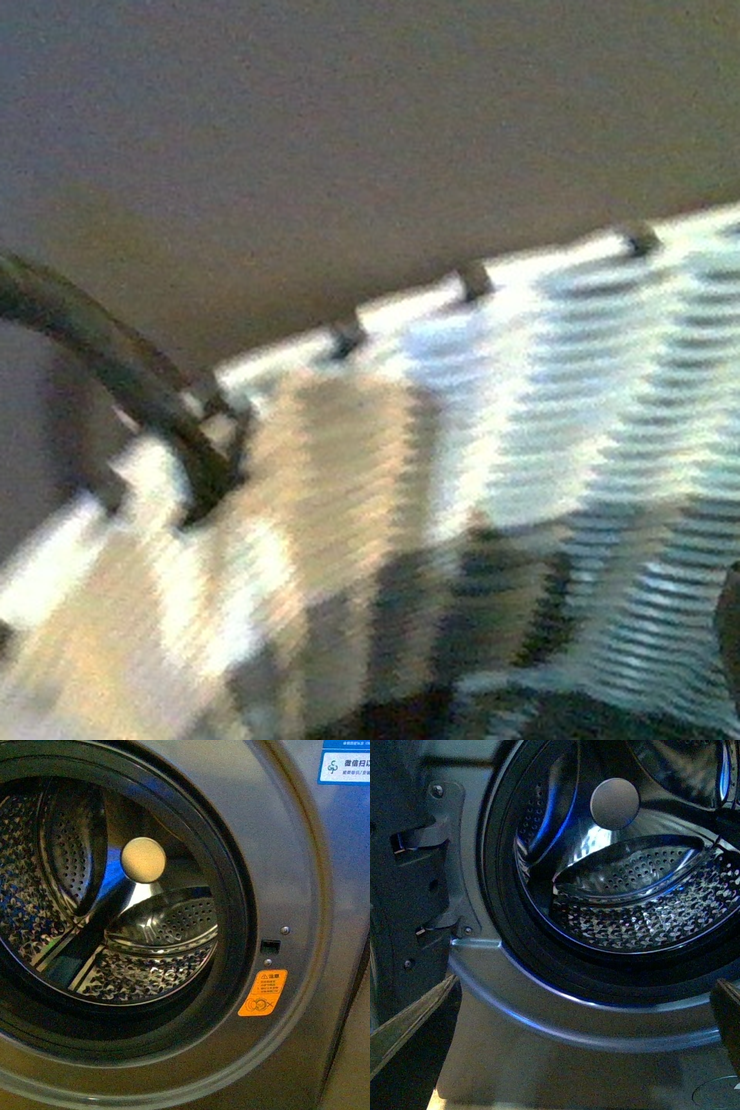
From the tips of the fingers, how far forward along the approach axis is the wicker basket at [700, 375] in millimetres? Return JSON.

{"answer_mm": 146}

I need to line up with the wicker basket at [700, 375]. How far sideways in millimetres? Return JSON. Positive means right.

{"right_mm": 119}

